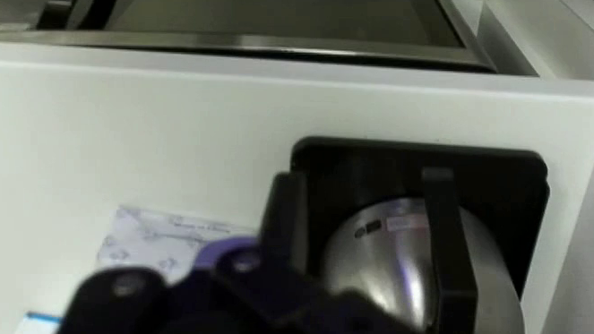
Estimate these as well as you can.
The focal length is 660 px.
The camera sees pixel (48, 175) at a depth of 56.5 cm.
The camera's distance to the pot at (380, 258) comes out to 50.6 cm.
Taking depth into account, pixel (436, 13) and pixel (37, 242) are 49.3 cm apart.
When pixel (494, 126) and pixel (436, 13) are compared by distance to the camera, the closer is pixel (494, 126).
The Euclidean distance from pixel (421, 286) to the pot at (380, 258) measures 4.4 cm.
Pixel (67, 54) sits 52.6 cm from the camera.
